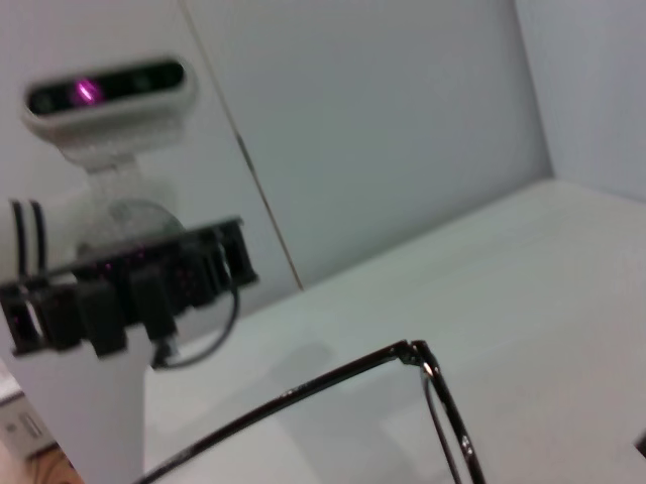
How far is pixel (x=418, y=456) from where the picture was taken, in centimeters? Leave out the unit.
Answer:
45.5
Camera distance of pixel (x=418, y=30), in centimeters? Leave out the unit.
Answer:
69.1
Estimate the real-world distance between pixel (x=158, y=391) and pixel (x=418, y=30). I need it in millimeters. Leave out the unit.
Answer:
483
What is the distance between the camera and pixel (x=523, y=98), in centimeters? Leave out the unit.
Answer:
76.4
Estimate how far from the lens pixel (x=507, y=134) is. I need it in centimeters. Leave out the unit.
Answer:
78.2
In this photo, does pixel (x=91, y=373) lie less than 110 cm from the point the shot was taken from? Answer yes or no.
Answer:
Yes
